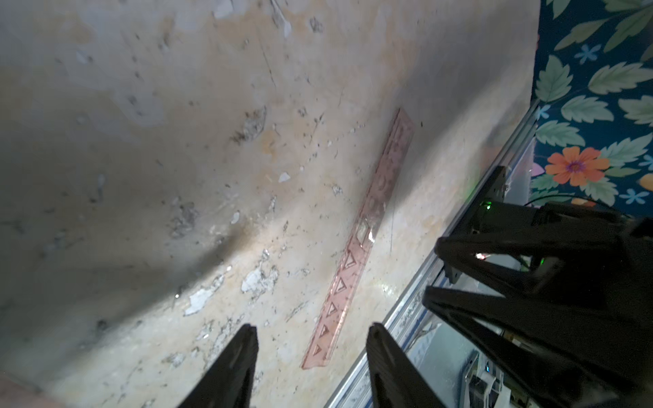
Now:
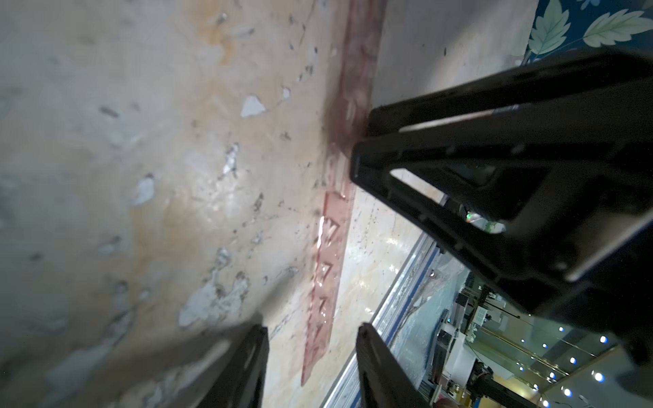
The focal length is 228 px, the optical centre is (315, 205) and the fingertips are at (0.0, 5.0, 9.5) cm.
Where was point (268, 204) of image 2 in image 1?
[291, 227]
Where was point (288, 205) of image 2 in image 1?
[302, 228]
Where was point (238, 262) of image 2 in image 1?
[273, 260]
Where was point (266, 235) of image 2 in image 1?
[289, 245]
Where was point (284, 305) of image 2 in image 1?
[299, 294]
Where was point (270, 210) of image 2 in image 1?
[292, 231]
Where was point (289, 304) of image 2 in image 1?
[303, 295]
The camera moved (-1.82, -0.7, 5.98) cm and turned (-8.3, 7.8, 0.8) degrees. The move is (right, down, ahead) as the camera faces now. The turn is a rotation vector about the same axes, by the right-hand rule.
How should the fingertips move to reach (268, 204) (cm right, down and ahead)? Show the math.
In image 1: (291, 227)
Lens distortion: small
Without the rotation = (291, 227) rotated by (8.3, -7.8, -0.8) degrees = (259, 195)
Disparity in x = 259 − 268 = -9 px, too small to triangulate
Depth ≈ 8.1 cm
Right of the camera = (x − centre x) × depth / focal length = (268 − 315) × 8.1 / 228 = -1.7 cm
Down from the camera = (y − centre y) × depth / focal length = (204 − 205) × 8.1 / 228 = 0.0 cm
From the fingertips = (right, down, depth) − fingertips = (-1.7, 0.0, 8.1) − (0.0, 5.0, 9.5) = (-1.7, -5.0, -1.4) cm
Would closing now pinch that exact spot? no
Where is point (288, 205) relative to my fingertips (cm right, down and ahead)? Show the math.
In image 1: (302, 228)
Lens distortion: small
Without the rotation = (302, 228) rotated by (8.3, -7.8, -0.8) degrees = (271, 195)
Disparity in x = 271 − 288 = -17 px
Pixels from centre = 271 − 315 = -44 px
Depth = (focal length × move right − pixels from centre × move ahead) / disparity = (228 × (-1.82) − (-44) × 5.98) / (-17) = (-414.96 − (-263.12)) / (-17) = -151.84 / (-17) = 8.9 cm
Right of the camera = (x − centre x) × depth / focal length = (288 − 315) × 8.9 / 228 = -1.1 cm
Down from the camera = (y − centre y) × depth / focal length = (205 − 205) × 8.9 / 228 = 0.0 cm
From the fingertips = (right, down, depth) − fingertips = (-1.1, 0.0, 8.9) − (0.0, 5.0, 9.5) = (-1.1, -5.0, -0.6) cm
Would closing now pinch that exact spot? no
